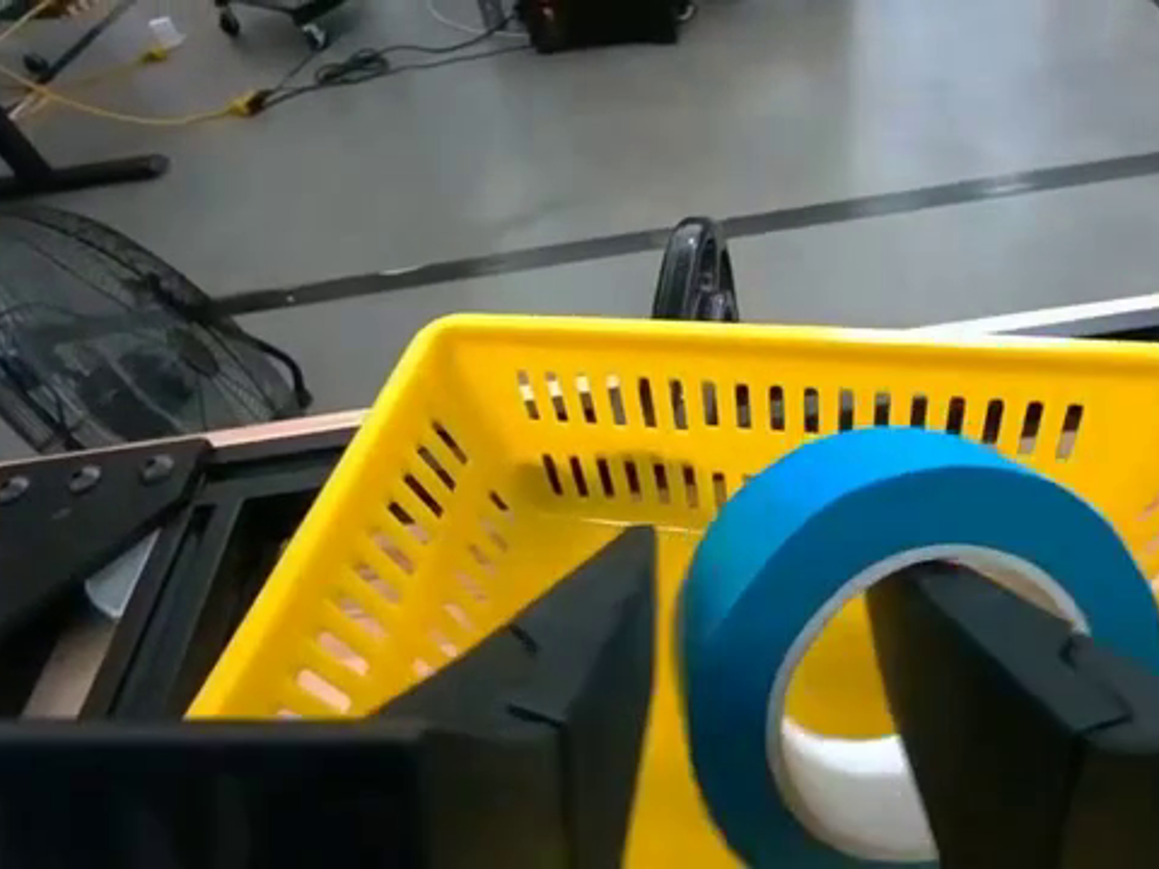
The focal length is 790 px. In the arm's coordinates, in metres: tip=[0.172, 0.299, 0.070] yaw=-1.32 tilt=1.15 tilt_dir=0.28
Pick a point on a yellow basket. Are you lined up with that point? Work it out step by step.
Yellow basket: pixel (496, 385)
Where the gripper would land if it went straight down: (766, 577)
Offset right in the image ≈ -0.058 m
Offset up in the image ≈ 0.074 m
Image right, in the arm's axes = (cos(yaw), sin(yaw)) = (cos(-1.32), sin(-1.32)) = (0.248, -0.969)
Image up, in the arm's axes = (-sin(yaw), cos(yaw)) = (0.969, 0.248)
Move = offset right × image right + offset up × image up = -0.058 × (0.248, -0.969) + 0.074 × (0.969, 0.248) = (0.057, 0.075) m
Goal = tip + move = (0.172, 0.299) + (0.057, 0.075) = (0.229, 0.374) m
Distance to move = √(0.057² + 0.075²) = 0.094 m
Lined up (within 0.02 m)? 0.094 ≥ 0.02, so no
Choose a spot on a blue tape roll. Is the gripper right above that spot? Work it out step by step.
Blue tape roll: pixel (930, 493)
Where the gripper would land if it went straight down: (766, 577)
Offset right in the image ≈ 0.019 m
Offset up in the image ≈ -0.008 m (measured in the arm's xy plane; from this camera angle, the point appears above the landing spot)
Image right, in the arm's axes = (cos(yaw), sin(yaw)) = (cos(-1.32), sin(-1.32)) = (0.248, -0.969)
Image up, in the arm's axes = (-sin(yaw), cos(yaw)) = (0.969, 0.248)
Move = offset right × image right + offset up × image up = 0.019 × (0.248, -0.969) + (-0.008) × (0.969, 0.248) = (-0.003, -0.020) m
Goal = tip + move = (0.172, 0.299) + (-0.003, -0.020) = (0.169, 0.279) m
Distance to move = √((-0.003)² + (-0.020)²) = 0.02022 m
Lined up (within 0.02 m)? 0.02022 ≥ 0.02, so no
